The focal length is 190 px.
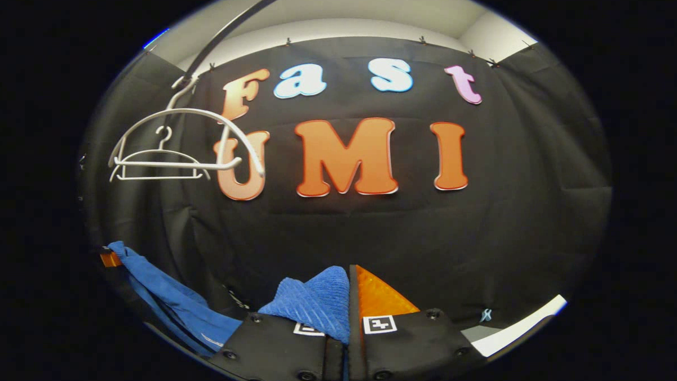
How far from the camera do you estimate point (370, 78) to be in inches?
26.05

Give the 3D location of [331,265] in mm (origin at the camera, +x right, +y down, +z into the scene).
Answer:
(-28, 336, 656)

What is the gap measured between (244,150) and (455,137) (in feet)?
2.992

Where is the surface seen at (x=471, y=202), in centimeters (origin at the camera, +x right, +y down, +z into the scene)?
(55.3, 5.8, 60.6)

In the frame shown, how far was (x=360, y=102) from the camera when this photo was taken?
2.141 ft

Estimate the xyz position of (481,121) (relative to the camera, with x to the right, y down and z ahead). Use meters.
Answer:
(0.694, -0.382, 0.612)

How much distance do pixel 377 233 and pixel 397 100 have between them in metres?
0.615

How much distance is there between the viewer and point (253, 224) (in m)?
0.707

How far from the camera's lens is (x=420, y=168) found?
628 millimetres

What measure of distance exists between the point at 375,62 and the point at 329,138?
1.765 feet

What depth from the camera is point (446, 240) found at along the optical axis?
1.999 feet

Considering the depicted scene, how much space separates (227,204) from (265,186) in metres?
0.245

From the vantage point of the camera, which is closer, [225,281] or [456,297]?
[456,297]

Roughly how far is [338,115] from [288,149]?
0.808 ft

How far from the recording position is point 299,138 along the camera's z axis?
2.167ft

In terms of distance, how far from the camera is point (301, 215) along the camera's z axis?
672 millimetres

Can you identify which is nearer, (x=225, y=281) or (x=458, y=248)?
(x=458, y=248)

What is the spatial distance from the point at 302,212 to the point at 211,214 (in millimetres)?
500

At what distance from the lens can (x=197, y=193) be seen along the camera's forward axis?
2.361 ft

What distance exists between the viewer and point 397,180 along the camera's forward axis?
24.96 inches

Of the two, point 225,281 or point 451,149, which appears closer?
point 451,149
